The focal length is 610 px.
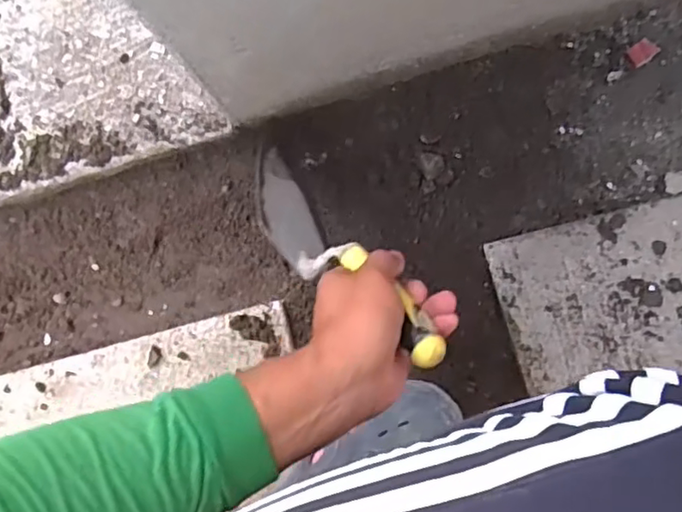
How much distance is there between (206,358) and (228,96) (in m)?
0.265

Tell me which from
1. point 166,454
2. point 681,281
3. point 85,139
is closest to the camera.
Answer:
point 166,454

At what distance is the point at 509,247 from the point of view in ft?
2.009

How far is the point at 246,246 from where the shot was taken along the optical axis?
66.4cm

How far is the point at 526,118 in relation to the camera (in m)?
0.629

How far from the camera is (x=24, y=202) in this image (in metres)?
0.683

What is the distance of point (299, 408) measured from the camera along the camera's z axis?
373 millimetres

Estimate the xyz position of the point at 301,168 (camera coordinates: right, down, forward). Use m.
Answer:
(-0.042, -0.094, 0.660)

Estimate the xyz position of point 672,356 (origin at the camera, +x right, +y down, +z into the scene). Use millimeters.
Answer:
(318, 97, 583)

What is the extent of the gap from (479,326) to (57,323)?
463 millimetres

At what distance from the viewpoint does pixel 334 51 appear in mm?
552

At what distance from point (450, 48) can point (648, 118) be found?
0.218 meters

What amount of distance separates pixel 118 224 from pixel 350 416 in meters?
0.411

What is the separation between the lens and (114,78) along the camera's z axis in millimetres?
658

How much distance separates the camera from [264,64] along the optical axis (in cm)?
54.2

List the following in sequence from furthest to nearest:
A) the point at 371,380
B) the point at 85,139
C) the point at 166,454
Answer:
the point at 85,139
the point at 371,380
the point at 166,454

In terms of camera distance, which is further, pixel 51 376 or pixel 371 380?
pixel 51 376

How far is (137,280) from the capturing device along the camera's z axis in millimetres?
676

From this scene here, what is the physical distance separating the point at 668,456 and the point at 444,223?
17.79 inches

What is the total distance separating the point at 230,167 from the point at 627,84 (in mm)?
427

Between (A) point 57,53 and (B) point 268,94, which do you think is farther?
(A) point 57,53

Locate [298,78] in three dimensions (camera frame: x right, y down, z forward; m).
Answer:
(-0.040, -0.169, 0.580)

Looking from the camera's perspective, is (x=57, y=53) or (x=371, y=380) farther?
(x=57, y=53)
